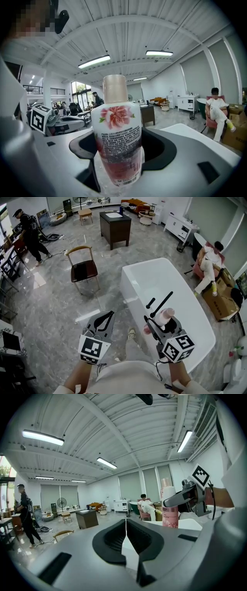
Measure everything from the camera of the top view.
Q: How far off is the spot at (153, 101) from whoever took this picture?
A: approx. 493.7 cm
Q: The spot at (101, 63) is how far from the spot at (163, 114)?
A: approx. 380.6 cm
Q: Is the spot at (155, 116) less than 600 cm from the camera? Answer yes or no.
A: yes
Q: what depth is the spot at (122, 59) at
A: approx. 226.4 cm
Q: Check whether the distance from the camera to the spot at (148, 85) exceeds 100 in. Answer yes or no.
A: yes
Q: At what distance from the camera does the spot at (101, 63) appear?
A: approx. 224.6 cm
